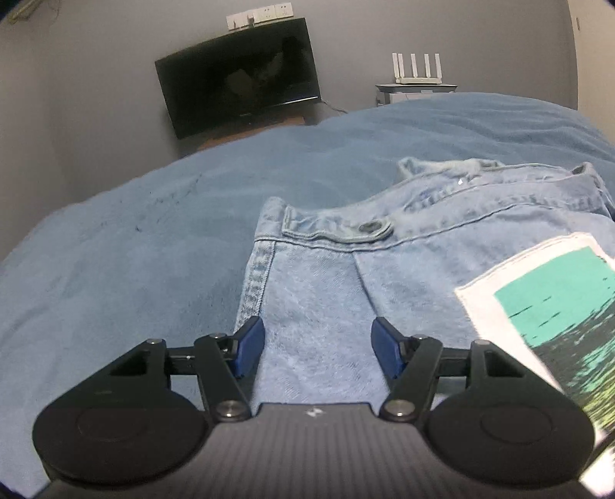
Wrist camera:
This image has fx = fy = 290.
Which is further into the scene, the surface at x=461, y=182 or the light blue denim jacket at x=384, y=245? I think the surface at x=461, y=182.
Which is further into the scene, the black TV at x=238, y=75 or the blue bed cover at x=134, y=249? I think the black TV.
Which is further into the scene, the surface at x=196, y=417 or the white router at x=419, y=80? I think the white router at x=419, y=80.
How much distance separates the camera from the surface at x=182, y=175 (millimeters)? Looks like 487 millimeters.
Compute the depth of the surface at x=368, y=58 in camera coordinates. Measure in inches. It's roughly 49.1 inches from the lens.
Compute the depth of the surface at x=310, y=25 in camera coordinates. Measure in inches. 44.9 inches.
